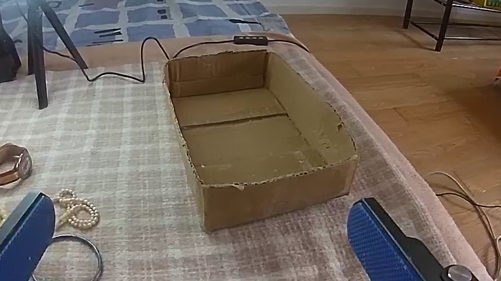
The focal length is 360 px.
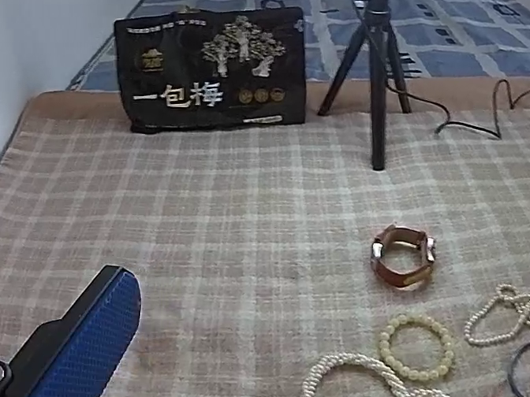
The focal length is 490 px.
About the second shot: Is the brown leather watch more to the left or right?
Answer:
Right.
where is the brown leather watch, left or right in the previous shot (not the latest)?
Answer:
Left.
